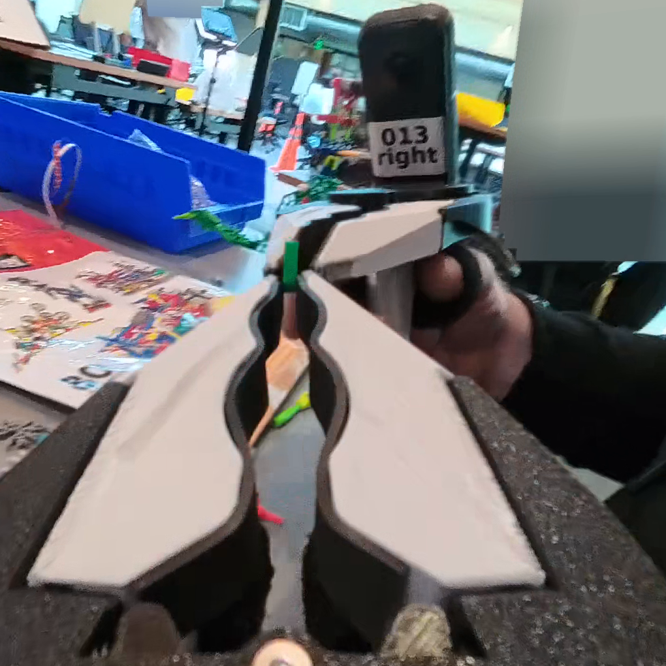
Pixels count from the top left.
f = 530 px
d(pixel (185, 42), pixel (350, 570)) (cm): 343.4
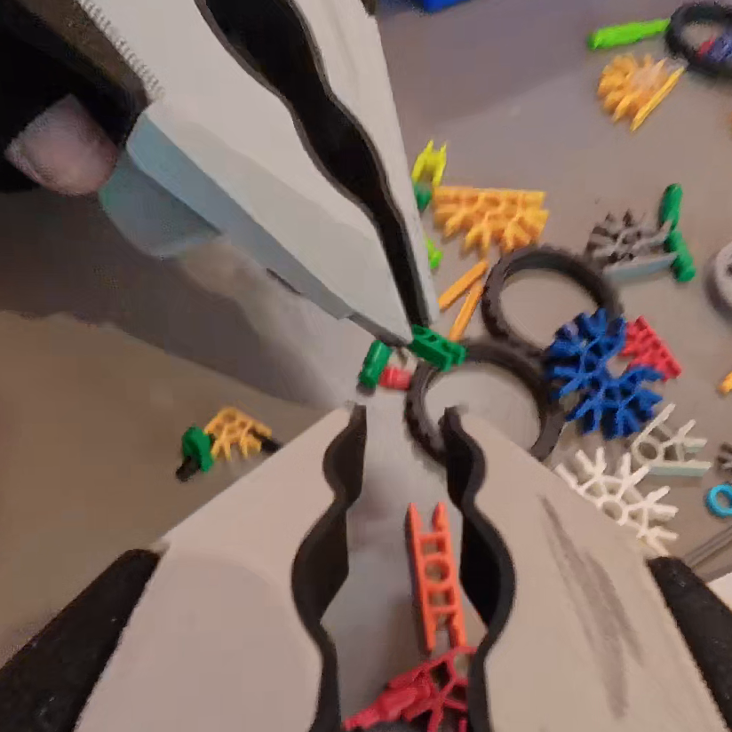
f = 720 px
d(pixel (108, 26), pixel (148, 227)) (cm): 5.0
